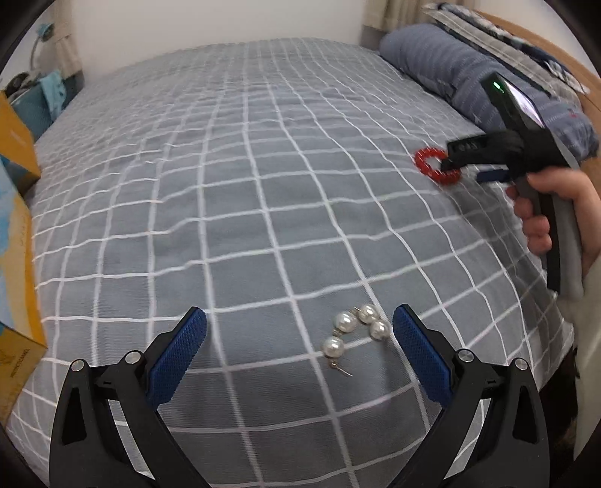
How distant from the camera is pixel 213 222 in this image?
0.17 m

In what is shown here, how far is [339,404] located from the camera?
10.2 centimetres

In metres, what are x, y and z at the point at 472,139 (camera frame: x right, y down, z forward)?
(0.168, -0.104, 0.158)

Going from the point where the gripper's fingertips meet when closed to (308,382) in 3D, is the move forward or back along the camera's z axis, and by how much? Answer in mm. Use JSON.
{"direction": "back", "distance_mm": 21}

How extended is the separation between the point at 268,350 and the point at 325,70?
30.46 inches

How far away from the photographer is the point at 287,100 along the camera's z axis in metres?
0.36

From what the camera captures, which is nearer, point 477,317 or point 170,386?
point 170,386

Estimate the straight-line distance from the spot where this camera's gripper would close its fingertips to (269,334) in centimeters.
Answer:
2.3

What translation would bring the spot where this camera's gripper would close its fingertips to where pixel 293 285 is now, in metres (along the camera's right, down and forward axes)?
(-0.003, -0.010, 0.014)

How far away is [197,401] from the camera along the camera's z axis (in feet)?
0.32

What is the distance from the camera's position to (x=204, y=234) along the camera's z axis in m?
0.16

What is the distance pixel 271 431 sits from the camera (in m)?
0.09

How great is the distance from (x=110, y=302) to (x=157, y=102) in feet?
1.60

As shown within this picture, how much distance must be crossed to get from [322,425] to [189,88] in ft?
2.15

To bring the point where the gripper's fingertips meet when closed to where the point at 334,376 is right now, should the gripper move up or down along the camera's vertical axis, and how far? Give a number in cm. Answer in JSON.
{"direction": "down", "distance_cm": 3.7}

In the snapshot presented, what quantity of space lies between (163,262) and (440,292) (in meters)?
0.20

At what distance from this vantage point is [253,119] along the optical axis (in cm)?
28.7

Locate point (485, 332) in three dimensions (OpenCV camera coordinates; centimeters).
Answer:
(14.2, 6.5, 12.5)

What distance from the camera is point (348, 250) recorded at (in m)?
0.16

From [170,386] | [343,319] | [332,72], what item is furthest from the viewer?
[332,72]

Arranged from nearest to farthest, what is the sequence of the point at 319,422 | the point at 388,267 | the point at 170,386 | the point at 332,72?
1. the point at 170,386
2. the point at 319,422
3. the point at 388,267
4. the point at 332,72

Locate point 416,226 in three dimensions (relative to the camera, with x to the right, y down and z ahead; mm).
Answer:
(102, -18, 182)

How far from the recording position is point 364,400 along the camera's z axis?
103mm

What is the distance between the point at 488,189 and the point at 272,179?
0.30 meters

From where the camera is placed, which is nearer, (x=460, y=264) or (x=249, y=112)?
(x=460, y=264)

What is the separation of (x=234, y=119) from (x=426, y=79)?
76.0cm

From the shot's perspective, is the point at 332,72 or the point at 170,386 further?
the point at 332,72
